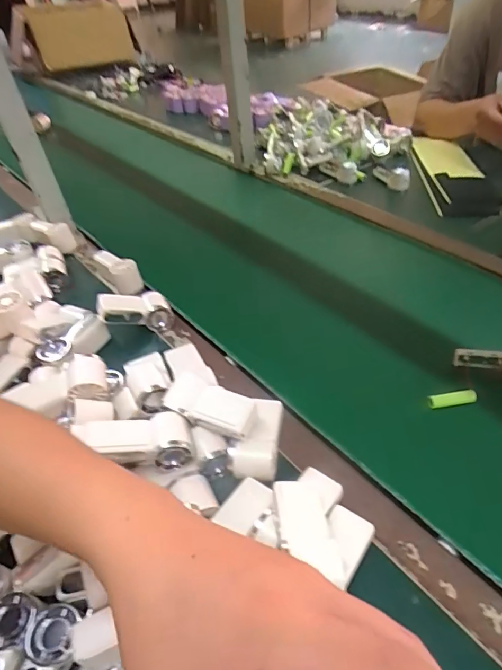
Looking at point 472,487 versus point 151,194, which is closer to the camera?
point 472,487

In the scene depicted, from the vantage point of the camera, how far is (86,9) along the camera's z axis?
5.296 feet

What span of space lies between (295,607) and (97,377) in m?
0.362

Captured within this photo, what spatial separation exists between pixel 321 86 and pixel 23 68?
135.7cm

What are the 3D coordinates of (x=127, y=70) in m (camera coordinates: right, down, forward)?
(-0.387, -0.830, 1.457)

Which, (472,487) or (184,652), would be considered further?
(472,487)

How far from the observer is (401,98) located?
2.350 m

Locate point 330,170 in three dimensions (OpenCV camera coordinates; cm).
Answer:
(16.5, -33.4, 90.3)

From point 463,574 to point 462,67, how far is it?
1.091 metres

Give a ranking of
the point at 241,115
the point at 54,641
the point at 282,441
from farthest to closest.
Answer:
the point at 241,115
the point at 282,441
the point at 54,641

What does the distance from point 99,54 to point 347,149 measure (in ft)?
3.971

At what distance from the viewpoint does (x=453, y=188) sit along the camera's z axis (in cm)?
83.1

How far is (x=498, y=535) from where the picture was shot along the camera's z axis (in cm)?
52.5

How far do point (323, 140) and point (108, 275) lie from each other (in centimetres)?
54.8

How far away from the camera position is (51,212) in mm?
793

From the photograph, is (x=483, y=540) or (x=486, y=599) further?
(x=483, y=540)

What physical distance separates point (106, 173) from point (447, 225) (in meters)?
0.801

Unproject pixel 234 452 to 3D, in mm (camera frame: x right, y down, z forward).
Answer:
(-16, 115, 399)

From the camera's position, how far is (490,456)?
0.540 metres

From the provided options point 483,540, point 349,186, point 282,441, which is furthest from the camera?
point 349,186

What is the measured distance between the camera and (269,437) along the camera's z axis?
16.26 inches

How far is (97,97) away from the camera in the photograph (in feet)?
4.635

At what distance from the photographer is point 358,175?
0.873 meters
